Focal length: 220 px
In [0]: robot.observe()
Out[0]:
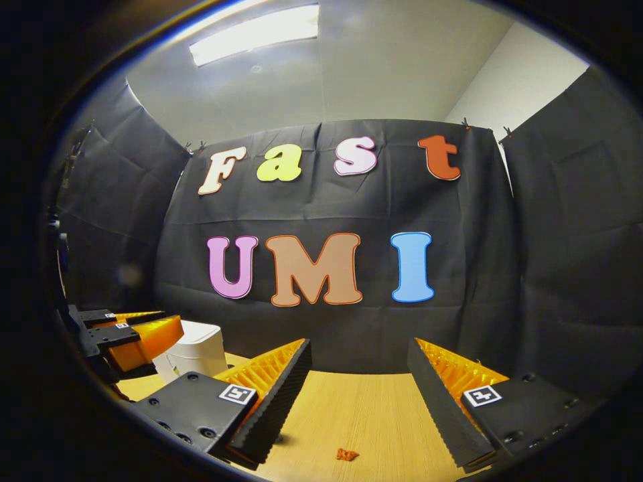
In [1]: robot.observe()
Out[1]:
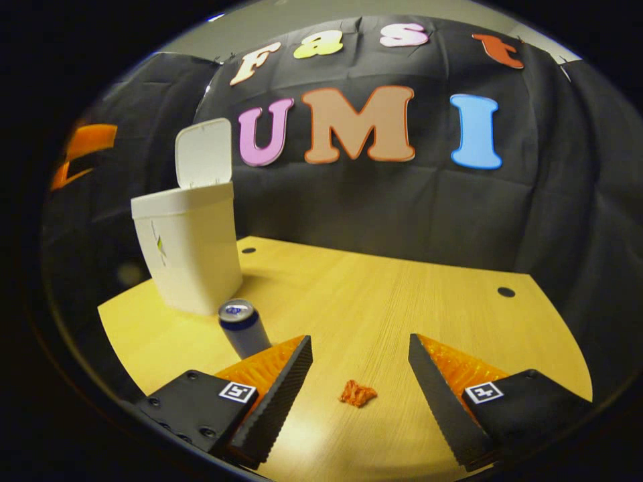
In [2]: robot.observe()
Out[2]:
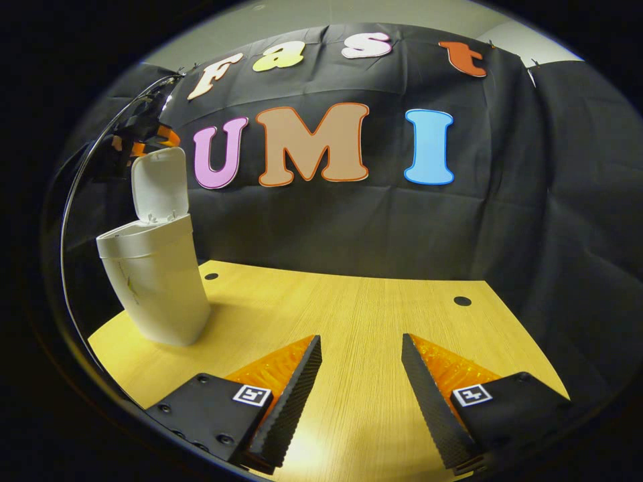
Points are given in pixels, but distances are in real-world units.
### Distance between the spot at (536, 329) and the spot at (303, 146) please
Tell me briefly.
I get 120.2 cm.

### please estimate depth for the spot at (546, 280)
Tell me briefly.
Depth: 49.6 cm.

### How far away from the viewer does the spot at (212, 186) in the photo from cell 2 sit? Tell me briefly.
Roughly 75.9 cm.

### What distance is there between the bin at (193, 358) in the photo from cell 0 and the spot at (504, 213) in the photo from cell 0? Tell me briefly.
Best guess: 125.7 cm.

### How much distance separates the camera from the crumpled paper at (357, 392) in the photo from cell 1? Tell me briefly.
21.7 cm, roughly.

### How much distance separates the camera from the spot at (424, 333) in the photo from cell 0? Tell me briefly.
It's 68.7 cm away.

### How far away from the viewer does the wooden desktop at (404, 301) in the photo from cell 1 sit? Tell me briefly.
Approximately 43.3 cm.

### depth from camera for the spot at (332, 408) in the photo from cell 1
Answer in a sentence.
The camera is 19.6 cm from the spot at (332, 408) in the photo from cell 1.

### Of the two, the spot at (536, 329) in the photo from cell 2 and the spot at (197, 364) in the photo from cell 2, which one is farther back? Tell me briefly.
Probably the spot at (536, 329) in the photo from cell 2.

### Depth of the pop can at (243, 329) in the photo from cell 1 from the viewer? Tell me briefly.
Its depth is about 23.5 cm.

